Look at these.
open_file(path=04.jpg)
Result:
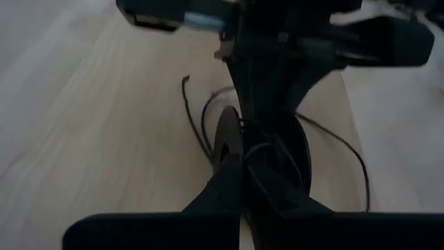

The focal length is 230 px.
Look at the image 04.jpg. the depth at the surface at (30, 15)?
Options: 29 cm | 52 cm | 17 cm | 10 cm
17 cm
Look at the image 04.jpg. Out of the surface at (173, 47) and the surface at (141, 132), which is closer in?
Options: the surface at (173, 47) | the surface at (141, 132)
the surface at (141, 132)
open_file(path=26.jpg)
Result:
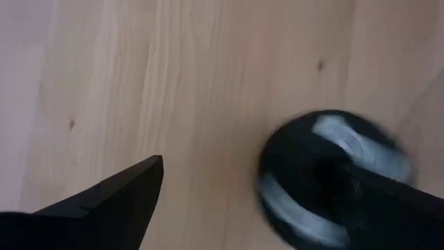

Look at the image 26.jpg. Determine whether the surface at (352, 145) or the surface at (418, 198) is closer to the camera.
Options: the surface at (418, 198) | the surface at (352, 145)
the surface at (418, 198)
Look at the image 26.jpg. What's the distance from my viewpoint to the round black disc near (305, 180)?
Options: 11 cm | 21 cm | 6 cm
11 cm
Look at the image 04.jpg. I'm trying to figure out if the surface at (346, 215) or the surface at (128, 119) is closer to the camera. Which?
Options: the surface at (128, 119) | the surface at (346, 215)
the surface at (346, 215)
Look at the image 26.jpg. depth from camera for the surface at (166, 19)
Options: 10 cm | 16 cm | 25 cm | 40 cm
16 cm
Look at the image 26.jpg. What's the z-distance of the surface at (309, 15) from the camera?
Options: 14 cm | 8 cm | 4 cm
14 cm
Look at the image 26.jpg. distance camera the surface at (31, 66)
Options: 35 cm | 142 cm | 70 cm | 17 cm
17 cm
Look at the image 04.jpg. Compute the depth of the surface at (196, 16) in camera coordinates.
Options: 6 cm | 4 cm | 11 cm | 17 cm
11 cm
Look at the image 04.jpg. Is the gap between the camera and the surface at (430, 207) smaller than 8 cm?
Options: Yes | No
No
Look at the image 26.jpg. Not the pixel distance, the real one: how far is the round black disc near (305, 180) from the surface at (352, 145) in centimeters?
3 cm.
